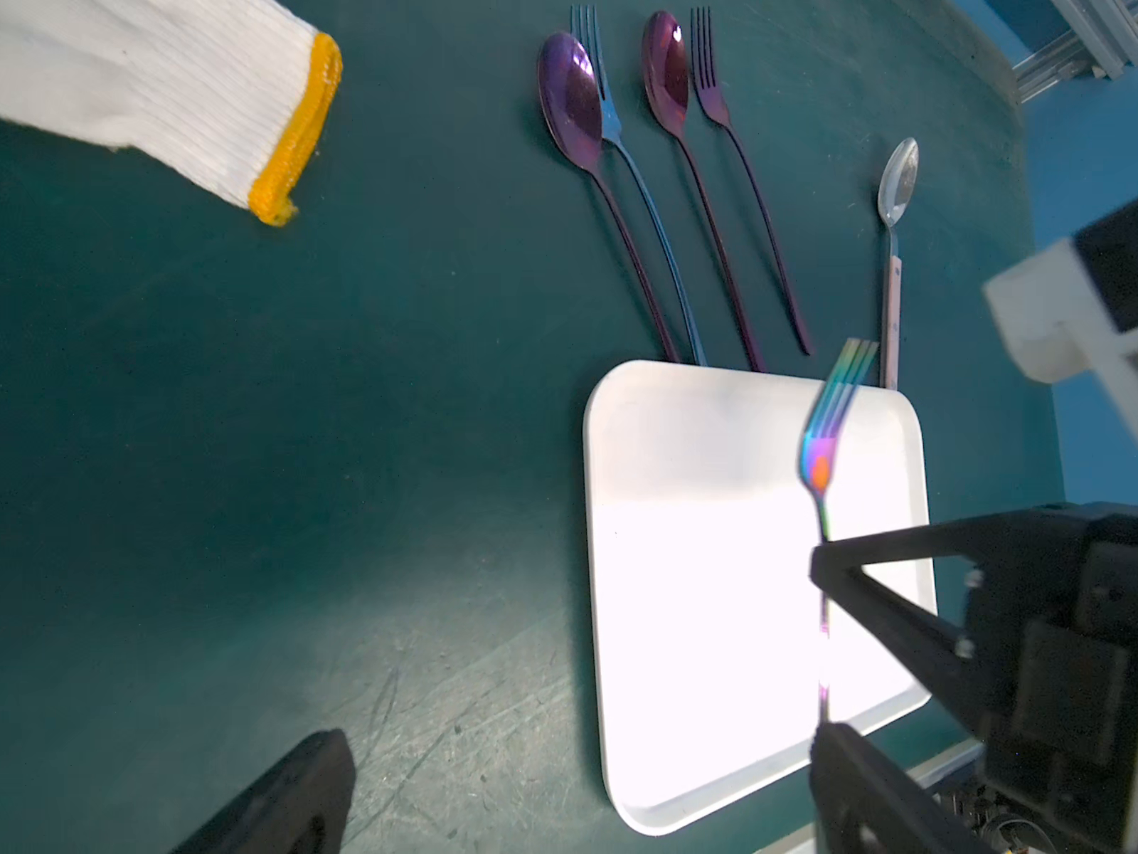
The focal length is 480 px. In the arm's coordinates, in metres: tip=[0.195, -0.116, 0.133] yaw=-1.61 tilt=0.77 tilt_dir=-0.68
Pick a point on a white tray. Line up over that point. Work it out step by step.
White tray: at (702, 523)
Going straight down, the gripper lands at: (437, 608)
Error right in the image ~ 0.143 m
Error up in the image ~ 0.031 m
Image right, in the arm's axes = (cos(yaw), sin(yaw)) = (cos(-1.61), sin(-1.61)) = (-0.039, -0.999)
Image up, in the arm's axes = (-sin(yaw), cos(yaw)) = (0.999, -0.039)
Move = error right * image right + error up * image up = 0.143 * (-0.039, -0.999) + 0.031 * (0.999, -0.039) = (0.025, -0.144) m
New position = tip + move = (0.195, -0.116) + (0.025, -0.144) = (0.220, -0.260) m
Length of the move = sqrt(0.025**2 + (-0.144)**2) = 0.146 m
Lined up before moving (within 0.02 m)? 0.146 >= 0.02, so no
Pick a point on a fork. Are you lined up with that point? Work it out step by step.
Fork: at (612, 137)
Going straight down, the gripper lands at: (437, 608)
Error right in the image ~ 0.083 m
Error up in the image ~ 0.227 m
Image right, in the arm's axes = (cos(yaw), sin(yaw)) = (cos(-1.61), sin(-1.61)) = (-0.039, -0.999)
Image up, in the arm's axes = (-sin(yaw), cos(yaw)) = (0.999, -0.039)
Move = error right * image right + error up * image up = 0.083 * (-0.039, -0.999) + 0.227 * (0.999, -0.039) = (0.224, -0.092) m
New position = tip + move = (0.195, -0.116) + (0.224, -0.092) = (0.419, -0.208) m
Length of the move = sqrt(0.224**2 + (-0.092)**2) = 0.242 m
Lined up (within 0.02 m)? 0.242 >= 0.02, so no
